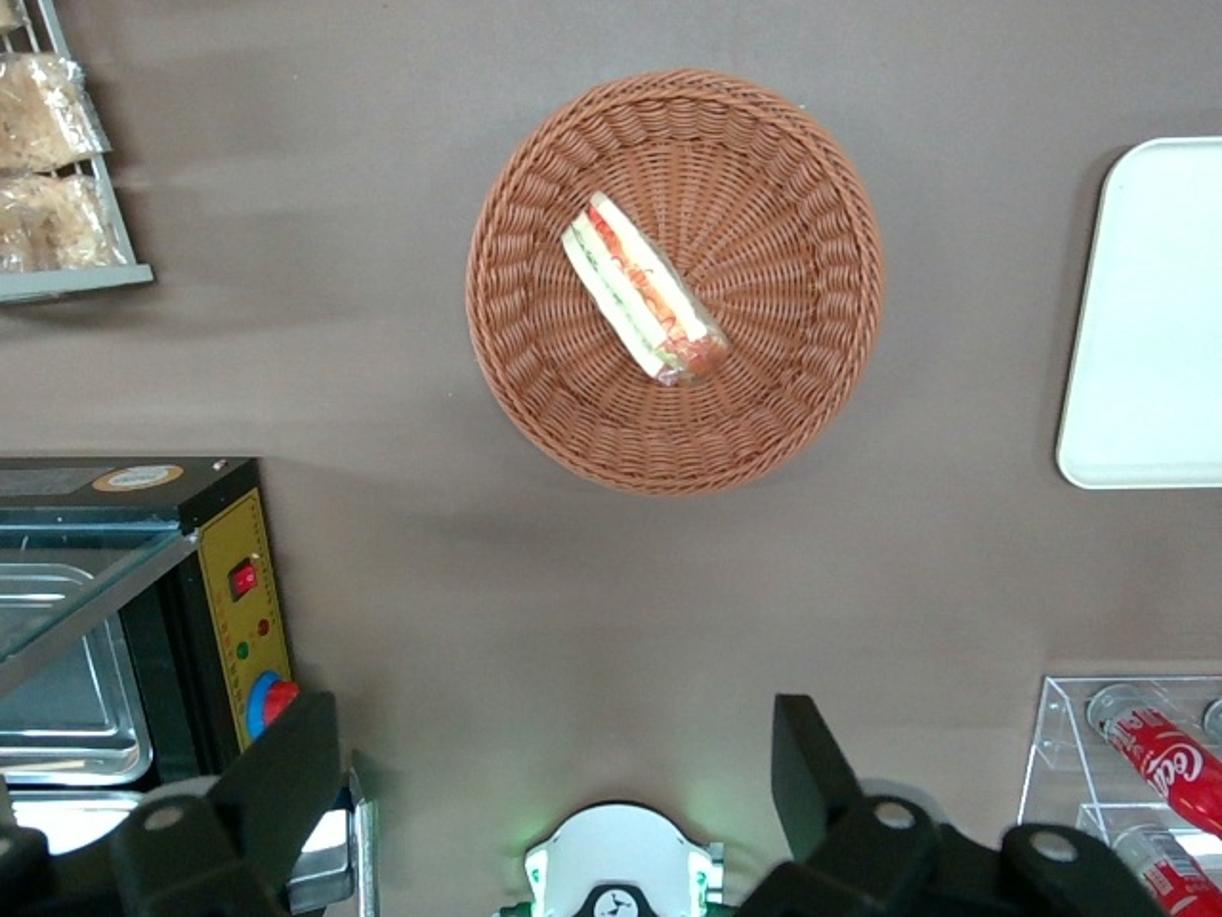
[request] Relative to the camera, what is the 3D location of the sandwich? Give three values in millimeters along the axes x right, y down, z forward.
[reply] (18, -114, 478)
